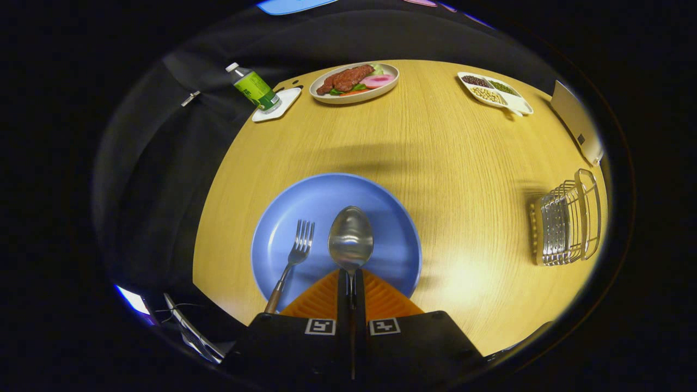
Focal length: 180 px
the fork at (291,261)-the green-labelled bottle at (253,87) closer to camera: The fork
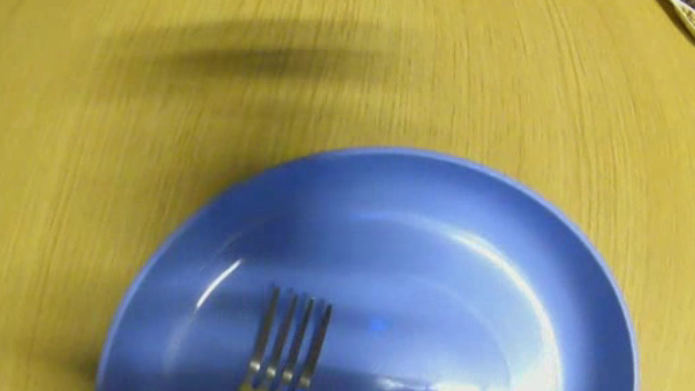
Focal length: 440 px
the spot at (131,356)-the wooden table at (38,194) closer to camera: The spot at (131,356)
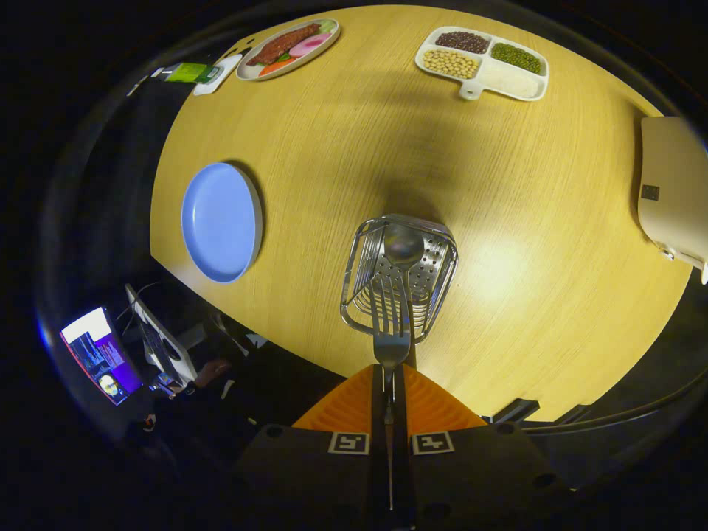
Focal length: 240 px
the spot at (232,162)-the spot at (254,331) closer to camera: The spot at (232,162)
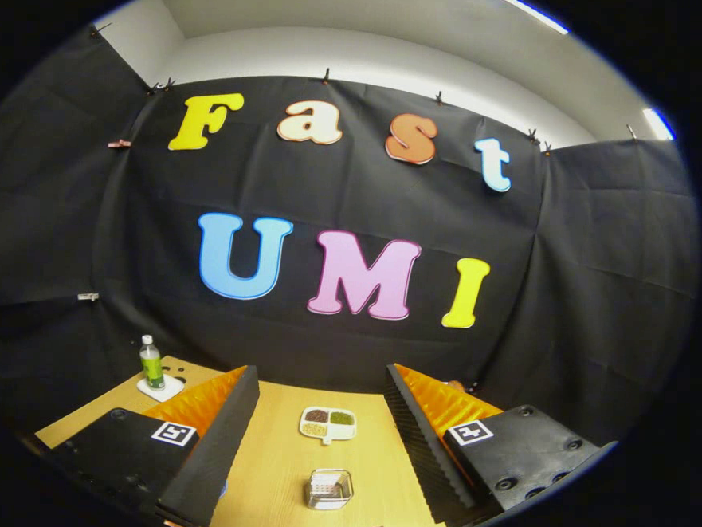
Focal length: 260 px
the tabletop at (280,456)-the spot at (539,332) closer to camera: The tabletop at (280,456)
